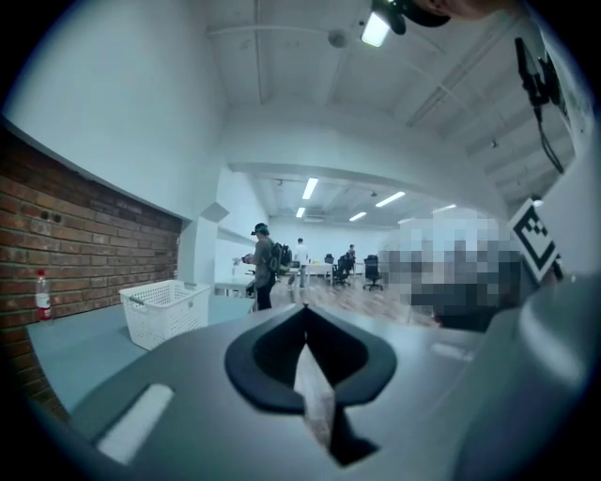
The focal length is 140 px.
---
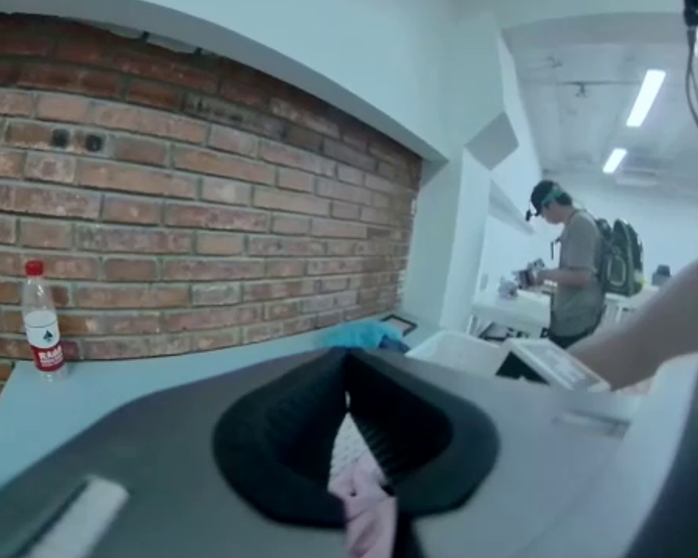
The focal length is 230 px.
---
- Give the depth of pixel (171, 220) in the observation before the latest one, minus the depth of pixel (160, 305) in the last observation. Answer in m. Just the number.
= 0.58
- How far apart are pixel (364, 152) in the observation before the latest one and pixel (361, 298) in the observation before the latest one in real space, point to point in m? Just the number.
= 3.54
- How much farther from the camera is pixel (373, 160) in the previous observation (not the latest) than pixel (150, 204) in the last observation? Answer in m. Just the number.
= 1.28
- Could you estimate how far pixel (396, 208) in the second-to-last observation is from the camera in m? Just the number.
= 4.77
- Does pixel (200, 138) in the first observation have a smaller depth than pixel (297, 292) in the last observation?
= No.
